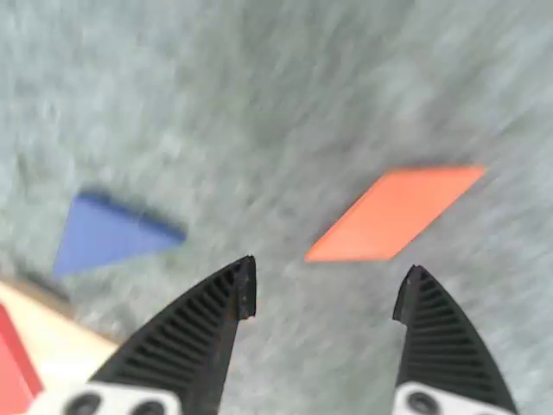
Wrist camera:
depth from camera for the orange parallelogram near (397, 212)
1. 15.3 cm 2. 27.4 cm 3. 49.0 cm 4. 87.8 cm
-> 1
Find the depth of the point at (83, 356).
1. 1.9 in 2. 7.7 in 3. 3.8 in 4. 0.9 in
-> 2
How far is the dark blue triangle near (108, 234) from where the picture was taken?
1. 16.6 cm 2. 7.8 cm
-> 1
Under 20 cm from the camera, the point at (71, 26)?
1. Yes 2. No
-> 1
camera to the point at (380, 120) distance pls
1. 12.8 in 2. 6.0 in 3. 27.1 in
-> 2
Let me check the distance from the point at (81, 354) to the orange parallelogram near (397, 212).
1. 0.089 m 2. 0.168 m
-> 2
